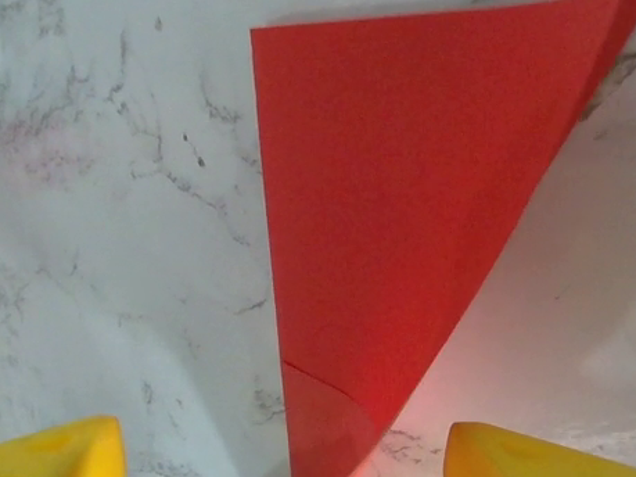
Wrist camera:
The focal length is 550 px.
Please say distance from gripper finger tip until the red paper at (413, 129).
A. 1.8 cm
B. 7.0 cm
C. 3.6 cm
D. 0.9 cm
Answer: B
